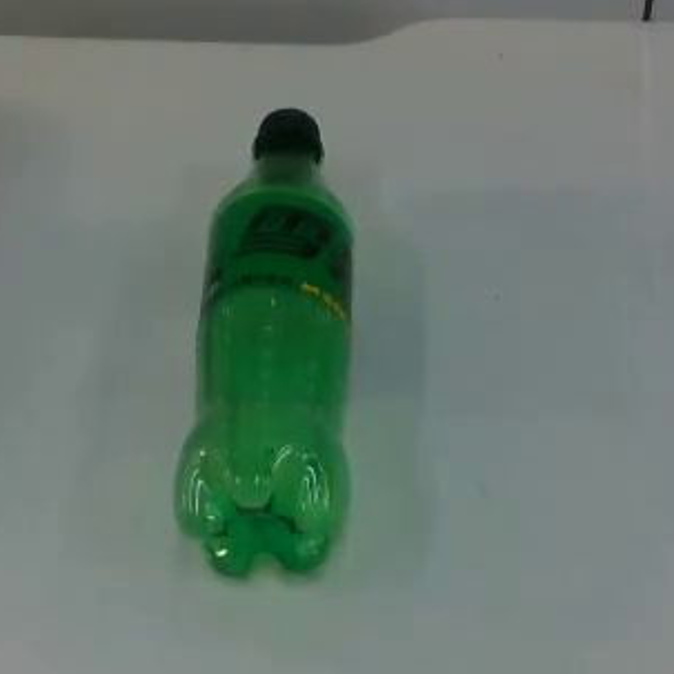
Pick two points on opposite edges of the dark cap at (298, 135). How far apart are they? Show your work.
Physical span ≈ 2.6 cm
Edge pixels: (260, 133), (320, 137)
Apparent span = √((320 − 260)² + (137 − 133)²) = 60 px
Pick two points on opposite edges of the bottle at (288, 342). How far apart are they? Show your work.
Physical span ≈ 5.7 cm
Edge pixels: (199, 341), (350, 344)
Apparent span = √((350 − 199)² + (344 − 341)²) = 151 px
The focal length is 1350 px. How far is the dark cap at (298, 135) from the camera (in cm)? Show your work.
Distance = focal length × physical span ÷ apparent span = 1350 × 2.6 ÷ 60 = 58.5 cm
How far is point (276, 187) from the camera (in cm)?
54.2
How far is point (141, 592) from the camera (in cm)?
48.7
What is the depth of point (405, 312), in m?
0.578
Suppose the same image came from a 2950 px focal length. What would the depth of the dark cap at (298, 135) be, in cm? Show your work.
Distance = focal length × physical span ÷ apparent span = 2950 × 2.6 ÷ 60 = 127.8 cm
